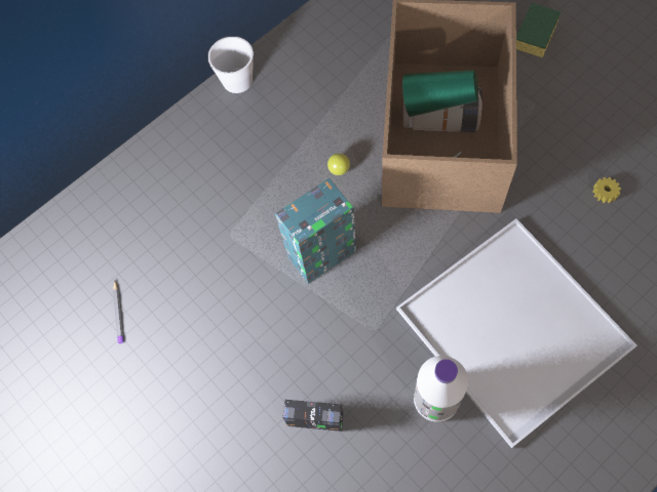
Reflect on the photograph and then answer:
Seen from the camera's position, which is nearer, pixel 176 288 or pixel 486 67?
pixel 176 288

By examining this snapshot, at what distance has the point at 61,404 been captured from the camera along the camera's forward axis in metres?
1.225

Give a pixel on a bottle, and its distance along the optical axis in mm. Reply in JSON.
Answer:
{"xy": [440, 387], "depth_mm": 1040}

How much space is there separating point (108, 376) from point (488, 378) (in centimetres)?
60.0

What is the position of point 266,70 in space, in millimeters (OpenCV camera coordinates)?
(-116, -329, 1448)

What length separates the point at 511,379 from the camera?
119.5 centimetres

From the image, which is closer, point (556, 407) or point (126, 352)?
point (556, 407)

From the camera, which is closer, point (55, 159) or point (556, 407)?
point (556, 407)

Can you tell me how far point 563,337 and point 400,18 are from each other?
593mm

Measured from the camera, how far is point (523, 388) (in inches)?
46.78

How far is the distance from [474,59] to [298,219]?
1.663 ft

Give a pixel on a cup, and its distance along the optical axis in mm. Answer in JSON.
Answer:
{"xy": [438, 90], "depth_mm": 1230}

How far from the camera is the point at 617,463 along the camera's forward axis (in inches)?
44.91

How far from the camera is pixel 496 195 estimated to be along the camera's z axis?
1.249 meters

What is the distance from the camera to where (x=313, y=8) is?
4.911 ft

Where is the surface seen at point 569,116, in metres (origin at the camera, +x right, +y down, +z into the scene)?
(0.426, -0.230, 1.371)

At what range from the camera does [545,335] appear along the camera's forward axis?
1218 millimetres

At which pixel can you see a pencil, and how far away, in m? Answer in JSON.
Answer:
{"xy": [117, 314], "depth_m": 1.269}

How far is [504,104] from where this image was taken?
1.284 meters

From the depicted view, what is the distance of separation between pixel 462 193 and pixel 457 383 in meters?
0.345

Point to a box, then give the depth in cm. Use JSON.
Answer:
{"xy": [317, 230], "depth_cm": 112.6}
